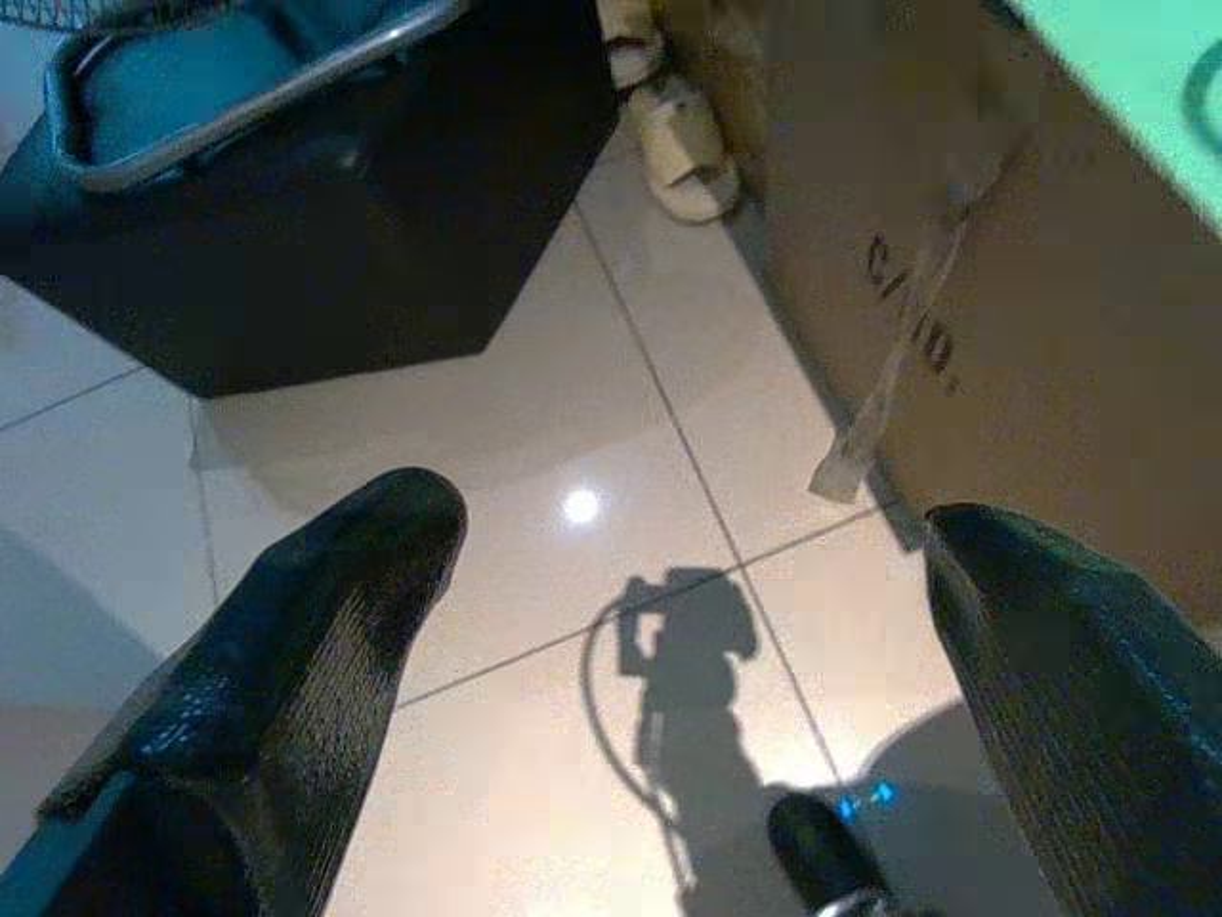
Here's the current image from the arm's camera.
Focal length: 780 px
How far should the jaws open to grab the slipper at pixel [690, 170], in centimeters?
About 8.8 centimeters.
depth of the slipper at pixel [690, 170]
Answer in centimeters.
About 86.2 centimeters.
